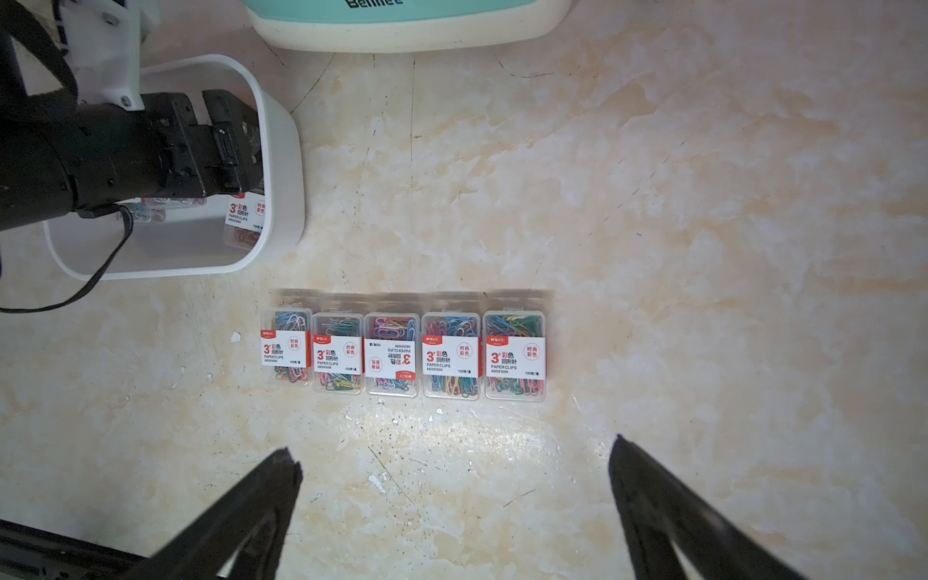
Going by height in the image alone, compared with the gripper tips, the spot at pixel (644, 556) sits lower.
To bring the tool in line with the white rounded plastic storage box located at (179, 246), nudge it left.
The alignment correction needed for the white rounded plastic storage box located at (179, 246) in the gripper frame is 30.0 centimeters to the left and 3.8 centimeters down.
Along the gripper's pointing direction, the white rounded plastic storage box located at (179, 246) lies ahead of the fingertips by 26.4 centimeters.
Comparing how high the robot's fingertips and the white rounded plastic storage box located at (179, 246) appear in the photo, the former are lower.
